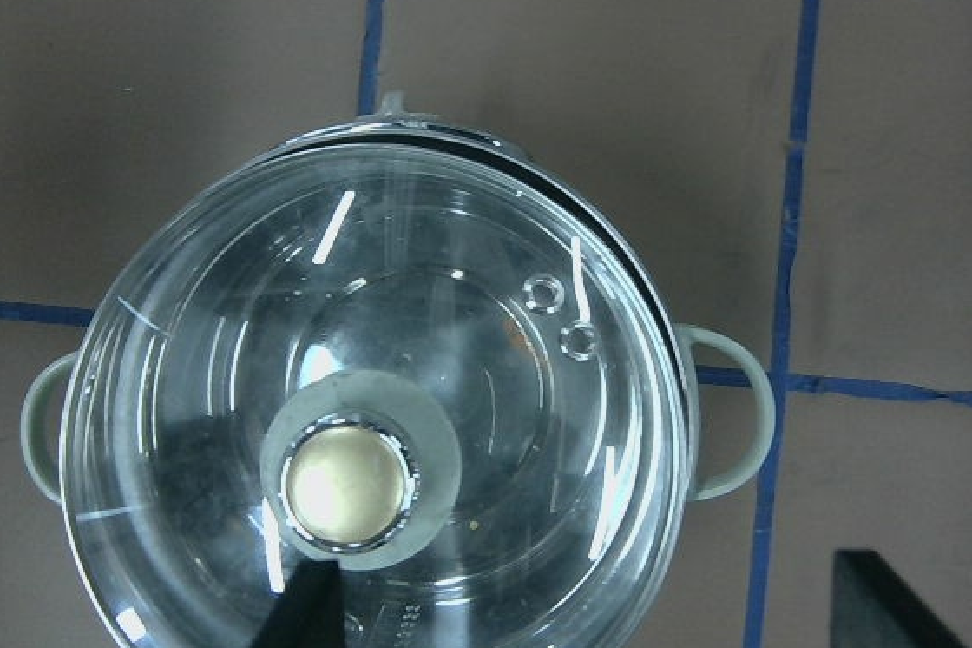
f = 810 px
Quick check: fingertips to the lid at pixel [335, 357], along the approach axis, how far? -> Close to 23.5 cm.
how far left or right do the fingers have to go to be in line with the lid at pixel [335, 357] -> 10.4 cm to the left or so.
